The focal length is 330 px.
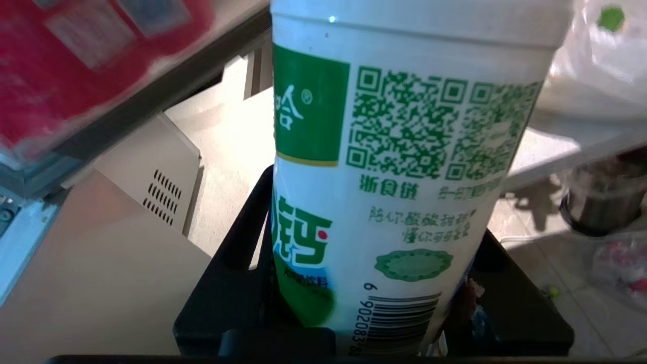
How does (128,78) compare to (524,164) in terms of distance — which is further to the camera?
(524,164)

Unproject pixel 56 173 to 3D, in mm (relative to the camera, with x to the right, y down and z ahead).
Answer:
(-191, -9, 232)

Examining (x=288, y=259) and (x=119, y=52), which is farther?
(x=119, y=52)

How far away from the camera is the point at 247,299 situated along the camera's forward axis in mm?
67

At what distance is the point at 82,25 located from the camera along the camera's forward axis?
0.167m

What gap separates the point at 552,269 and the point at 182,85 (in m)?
1.265

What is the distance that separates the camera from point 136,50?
0.185 meters

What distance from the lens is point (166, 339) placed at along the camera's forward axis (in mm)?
343

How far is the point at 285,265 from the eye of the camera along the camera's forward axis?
72mm

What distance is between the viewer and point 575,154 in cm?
44.7

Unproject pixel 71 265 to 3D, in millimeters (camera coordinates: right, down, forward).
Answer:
(-218, 69, 281)

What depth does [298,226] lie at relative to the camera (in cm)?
6.5

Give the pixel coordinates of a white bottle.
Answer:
(399,167)

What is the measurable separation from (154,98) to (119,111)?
23mm

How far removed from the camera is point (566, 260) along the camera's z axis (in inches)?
42.61

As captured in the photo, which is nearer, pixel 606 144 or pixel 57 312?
pixel 57 312

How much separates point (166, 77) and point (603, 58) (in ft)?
1.577
